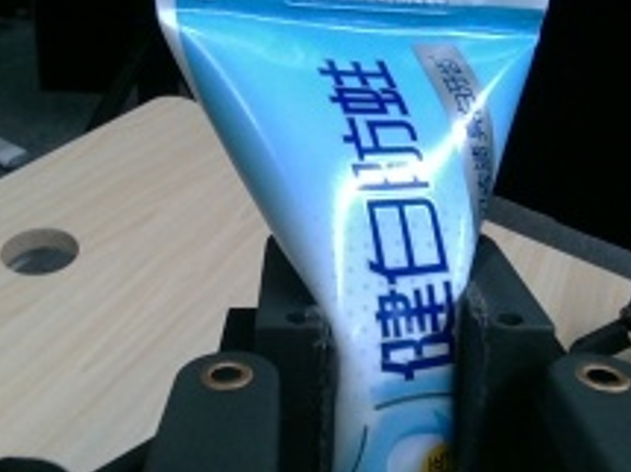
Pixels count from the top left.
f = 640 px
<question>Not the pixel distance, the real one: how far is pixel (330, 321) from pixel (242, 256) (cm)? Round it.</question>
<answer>38cm</answer>
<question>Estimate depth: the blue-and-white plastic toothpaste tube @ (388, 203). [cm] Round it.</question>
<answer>8cm</answer>
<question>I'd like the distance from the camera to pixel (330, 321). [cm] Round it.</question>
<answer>8cm</answer>
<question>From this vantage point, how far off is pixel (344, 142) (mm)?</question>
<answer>86mm</answer>
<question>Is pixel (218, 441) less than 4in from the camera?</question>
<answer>Yes</answer>
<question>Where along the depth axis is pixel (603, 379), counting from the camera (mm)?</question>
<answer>71mm</answer>
